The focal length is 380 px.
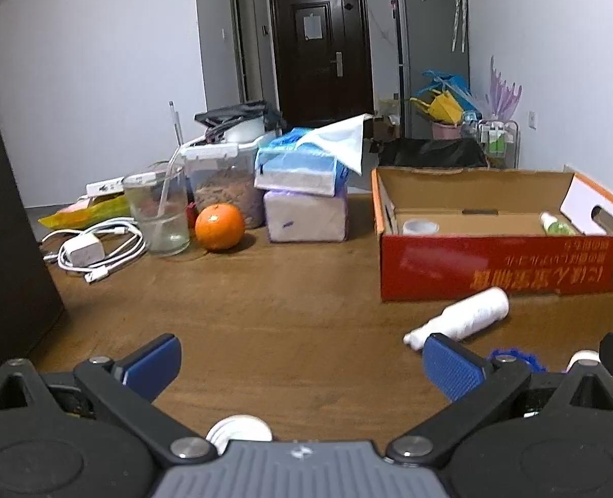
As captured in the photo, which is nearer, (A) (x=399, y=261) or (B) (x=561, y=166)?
(A) (x=399, y=261)

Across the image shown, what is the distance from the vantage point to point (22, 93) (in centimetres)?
258.8

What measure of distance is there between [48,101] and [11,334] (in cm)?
334.5

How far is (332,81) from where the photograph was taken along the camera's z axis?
4378 millimetres

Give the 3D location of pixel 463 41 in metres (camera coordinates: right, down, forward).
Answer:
(1.250, -1.638, 2.516)

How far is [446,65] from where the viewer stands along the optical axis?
2635 mm

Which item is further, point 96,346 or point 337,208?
point 337,208

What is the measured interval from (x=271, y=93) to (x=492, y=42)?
2.899 meters

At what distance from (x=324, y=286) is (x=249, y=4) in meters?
4.135

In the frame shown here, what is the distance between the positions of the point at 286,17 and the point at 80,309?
4.705 metres

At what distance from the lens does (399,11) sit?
248.9 centimetres

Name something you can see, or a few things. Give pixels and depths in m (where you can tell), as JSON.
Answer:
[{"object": "white lid", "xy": [239, 431], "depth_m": 0.220}, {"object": "red cardboard box", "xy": [514, 265], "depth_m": 0.321}, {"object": "white bottle", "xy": [463, 319], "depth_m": 0.288}, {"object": "glass", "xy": [158, 214]}]

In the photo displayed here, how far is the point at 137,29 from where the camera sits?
2.303 metres

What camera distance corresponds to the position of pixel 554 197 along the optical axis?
500 mm

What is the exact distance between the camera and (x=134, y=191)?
0.440 m

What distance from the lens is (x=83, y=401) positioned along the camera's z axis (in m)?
0.081

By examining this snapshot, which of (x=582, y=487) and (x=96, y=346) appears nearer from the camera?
(x=582, y=487)

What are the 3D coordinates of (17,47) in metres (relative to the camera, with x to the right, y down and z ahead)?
(-2.678, -1.858, 2.384)
